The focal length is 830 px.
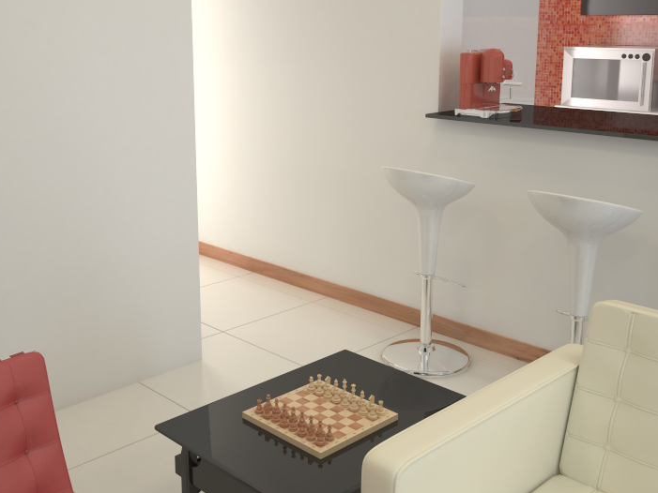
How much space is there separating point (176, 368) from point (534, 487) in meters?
2.21

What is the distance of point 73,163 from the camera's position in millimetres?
3496

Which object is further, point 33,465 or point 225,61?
point 225,61

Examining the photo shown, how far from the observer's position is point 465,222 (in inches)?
173

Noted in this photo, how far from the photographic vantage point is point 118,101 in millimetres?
3594

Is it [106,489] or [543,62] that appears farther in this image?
[543,62]

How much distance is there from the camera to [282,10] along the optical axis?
5006 mm

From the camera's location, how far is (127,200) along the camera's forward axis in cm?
373

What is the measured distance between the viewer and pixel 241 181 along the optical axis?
5.59m

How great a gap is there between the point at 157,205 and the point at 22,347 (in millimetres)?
874

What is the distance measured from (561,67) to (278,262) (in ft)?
10.9

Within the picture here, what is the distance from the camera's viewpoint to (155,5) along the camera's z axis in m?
3.63

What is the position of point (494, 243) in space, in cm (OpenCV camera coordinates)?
(83, -2, 429)

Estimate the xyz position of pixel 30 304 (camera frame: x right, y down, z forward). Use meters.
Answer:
(-1.27, 0.25, 3.48)

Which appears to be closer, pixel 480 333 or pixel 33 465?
pixel 33 465

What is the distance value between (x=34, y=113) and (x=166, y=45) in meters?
0.72

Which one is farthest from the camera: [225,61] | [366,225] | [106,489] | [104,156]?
[225,61]

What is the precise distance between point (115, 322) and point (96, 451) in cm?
66

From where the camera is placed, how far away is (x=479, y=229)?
4334 millimetres

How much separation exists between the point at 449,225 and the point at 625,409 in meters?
2.21

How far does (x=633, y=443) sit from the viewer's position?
90.7 inches

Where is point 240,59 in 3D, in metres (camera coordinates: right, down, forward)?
(-0.58, -1.23, 5.36)

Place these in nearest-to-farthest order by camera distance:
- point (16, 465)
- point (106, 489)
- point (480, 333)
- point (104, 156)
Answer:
point (16, 465) → point (106, 489) → point (104, 156) → point (480, 333)
